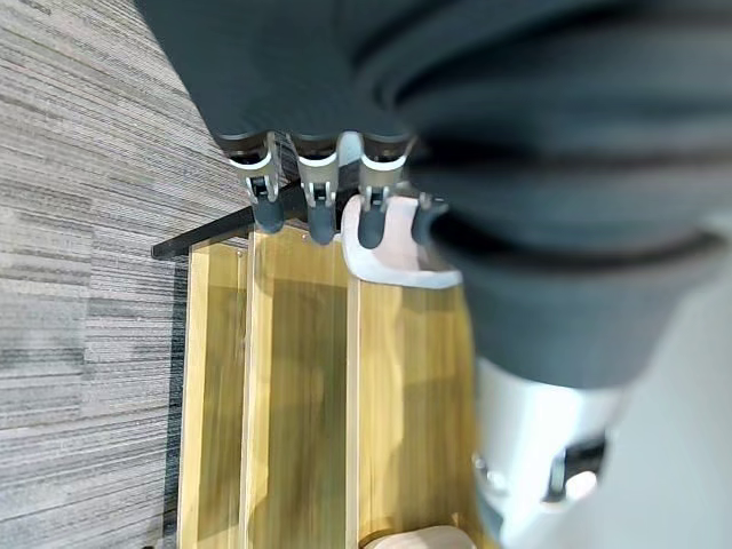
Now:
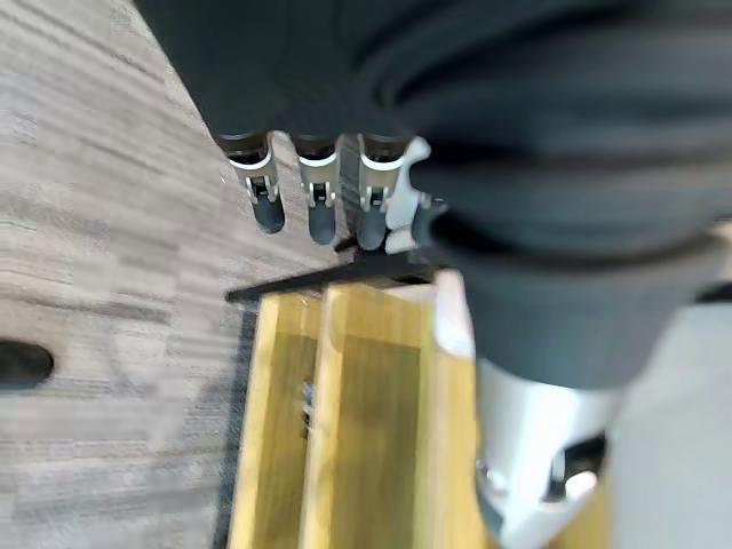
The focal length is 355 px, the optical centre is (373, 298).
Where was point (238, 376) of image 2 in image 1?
[175, 334]
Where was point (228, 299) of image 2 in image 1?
[154, 254]
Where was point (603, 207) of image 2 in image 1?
on the gripper
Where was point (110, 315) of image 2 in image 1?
[17, 279]
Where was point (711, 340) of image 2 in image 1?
hidden
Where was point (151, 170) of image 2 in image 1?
[45, 115]
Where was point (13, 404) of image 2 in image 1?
out of view
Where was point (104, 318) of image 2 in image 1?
[10, 283]
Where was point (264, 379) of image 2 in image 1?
[200, 334]
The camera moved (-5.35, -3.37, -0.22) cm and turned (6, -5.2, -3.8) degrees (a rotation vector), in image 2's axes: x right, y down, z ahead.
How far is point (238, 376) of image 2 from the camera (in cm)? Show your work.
Same point in image 1: (175, 334)
Lens distortion: small
With the camera's turn undone = (175, 334) rotated by (-6, 5.2, 3.8) degrees = (210, 358)
Disparity in x = 210 − 238 = -28 px
Pixels from centre = 210 − 373 = -163 px
Depth = (focal length × move right − pixels from centre × move ahead) ÷ disparity = (355 × (-5.35) − (-163) × (-0.22)) ÷ (-28) = (-1899.25 − 35.86) ÷ (-28) = -1935.11 ÷ (-28) = 69.1 cm
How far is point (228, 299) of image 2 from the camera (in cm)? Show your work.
Same point in image 1: (154, 254)
Lens distortion: small
With the camera's turn undone = (154, 254) rotated by (-6, 5.2, 3.8) degrees = (200, 280)
Disparity in x = 200 − 228 = -28 px
Pixels from centre = 200 − 373 = -173 px
Depth = (focal length × move right − pixels from centre × move ahead) ÷ disparity = (355 × (-5.35) − (-173) × (-0.22)) ÷ (-28) = (-1899.25 − 38.06) ÷ (-28) = -1937.31 ÷ (-28) = 69.2 cm
